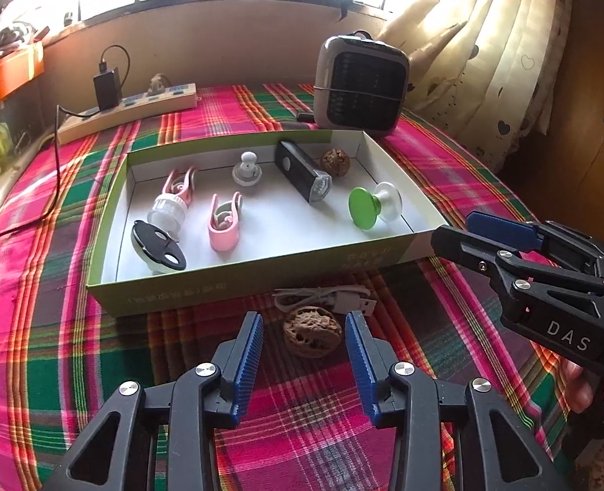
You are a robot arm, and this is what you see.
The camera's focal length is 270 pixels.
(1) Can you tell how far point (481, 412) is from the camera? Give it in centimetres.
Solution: 5.0
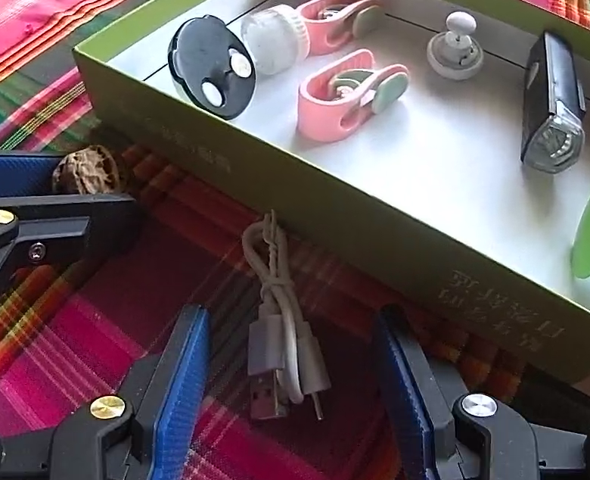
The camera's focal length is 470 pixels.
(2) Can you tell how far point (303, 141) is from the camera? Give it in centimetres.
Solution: 16.8
